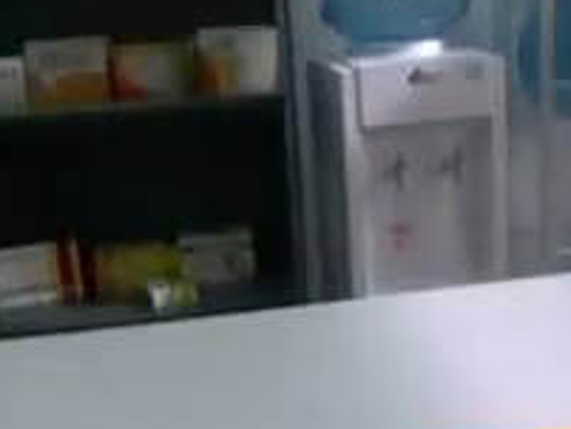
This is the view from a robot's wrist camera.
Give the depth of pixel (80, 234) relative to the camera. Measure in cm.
190.9
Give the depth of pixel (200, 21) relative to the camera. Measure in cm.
186.4
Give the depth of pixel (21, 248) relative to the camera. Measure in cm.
181.9
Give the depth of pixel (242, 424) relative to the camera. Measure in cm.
51.9
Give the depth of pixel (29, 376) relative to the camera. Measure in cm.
61.2
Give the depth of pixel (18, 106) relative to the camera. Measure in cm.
177.1
